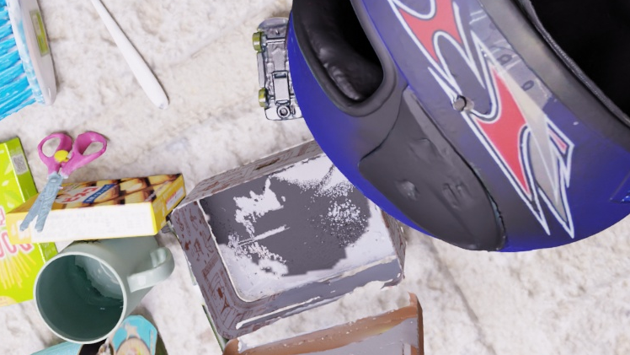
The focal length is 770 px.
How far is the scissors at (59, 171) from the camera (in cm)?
68.9
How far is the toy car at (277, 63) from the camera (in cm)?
68.0
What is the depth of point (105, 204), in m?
0.686
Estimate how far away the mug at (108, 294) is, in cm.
69.6
